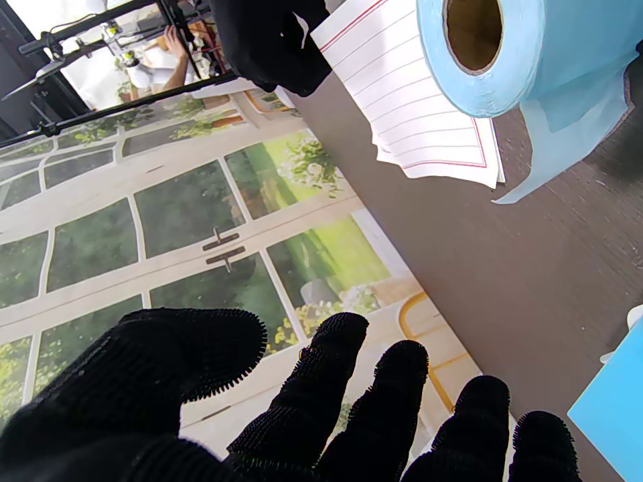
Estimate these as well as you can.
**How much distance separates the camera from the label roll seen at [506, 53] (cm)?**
About 15.1 cm.

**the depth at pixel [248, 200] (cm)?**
About 74.6 cm.

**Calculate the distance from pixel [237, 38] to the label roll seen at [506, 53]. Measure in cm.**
About 24.2 cm.

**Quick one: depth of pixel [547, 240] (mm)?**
About 268 mm.

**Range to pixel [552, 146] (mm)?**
About 166 mm.

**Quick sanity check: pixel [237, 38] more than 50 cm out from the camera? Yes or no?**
No.

